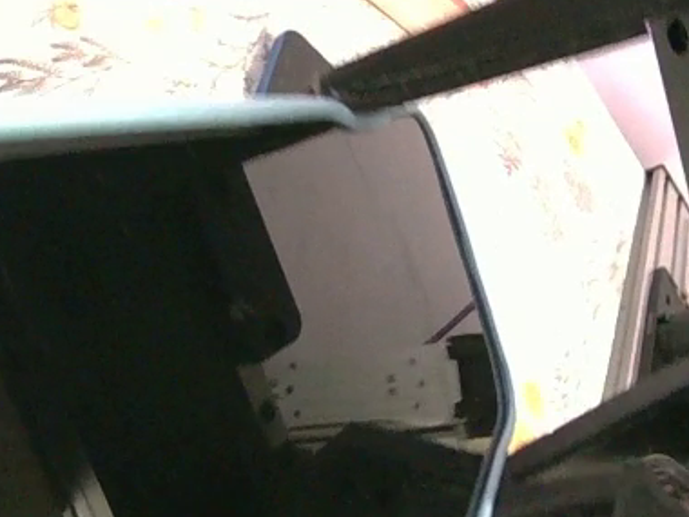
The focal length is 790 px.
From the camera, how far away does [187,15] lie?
1.223 ft

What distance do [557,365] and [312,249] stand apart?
447 mm

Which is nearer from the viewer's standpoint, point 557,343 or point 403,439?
point 403,439

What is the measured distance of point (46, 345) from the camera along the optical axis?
0.218 feet

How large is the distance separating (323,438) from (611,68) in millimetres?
837

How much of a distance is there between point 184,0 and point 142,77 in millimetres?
62

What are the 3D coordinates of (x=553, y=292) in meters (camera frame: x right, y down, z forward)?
(0.151, 0.024, 0.564)

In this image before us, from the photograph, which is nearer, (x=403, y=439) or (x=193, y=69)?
(x=403, y=439)

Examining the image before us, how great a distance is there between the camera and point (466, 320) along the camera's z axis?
5.81 inches

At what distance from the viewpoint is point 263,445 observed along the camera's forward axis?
90 millimetres

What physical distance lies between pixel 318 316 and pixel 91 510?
1.76 inches

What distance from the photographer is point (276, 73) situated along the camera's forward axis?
39.2 centimetres

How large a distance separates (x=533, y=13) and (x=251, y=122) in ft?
0.14

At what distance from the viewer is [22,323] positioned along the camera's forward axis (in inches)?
2.54

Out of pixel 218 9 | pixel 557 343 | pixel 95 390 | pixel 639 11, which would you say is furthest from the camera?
pixel 557 343

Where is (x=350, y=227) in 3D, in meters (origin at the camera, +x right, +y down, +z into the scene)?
(0.001, -0.005, 0.120)

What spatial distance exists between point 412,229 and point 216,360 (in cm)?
6.0

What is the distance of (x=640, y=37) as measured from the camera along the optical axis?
0.11m

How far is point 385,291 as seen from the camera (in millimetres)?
125

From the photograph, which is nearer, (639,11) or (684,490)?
(684,490)

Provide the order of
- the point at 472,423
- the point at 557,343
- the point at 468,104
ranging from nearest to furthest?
the point at 472,423 → the point at 557,343 → the point at 468,104

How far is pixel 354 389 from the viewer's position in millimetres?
110

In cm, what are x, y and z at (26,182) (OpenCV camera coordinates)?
(-2.7, -0.7, 6.8)
